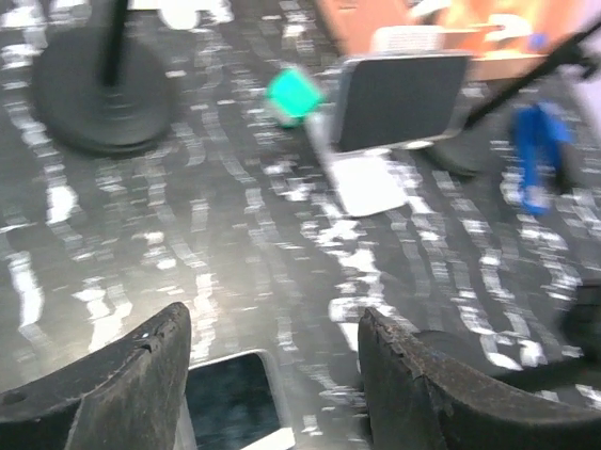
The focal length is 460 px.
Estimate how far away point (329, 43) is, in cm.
48.7
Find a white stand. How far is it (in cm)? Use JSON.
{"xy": [368, 189], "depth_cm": 43.5}
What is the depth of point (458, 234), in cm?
47.5
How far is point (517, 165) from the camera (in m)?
0.553
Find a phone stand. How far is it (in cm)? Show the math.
Location: (104, 106)
Endpoints: (67, 30), (135, 153)
Size in pixels = √((135 − 67)² + (153 − 30)²) = 141 px
Actual size ≈ 11.0 cm
Depth = focal length × actual size / size in pixels = 460 × 11.0 / 141 = 35.9 cm
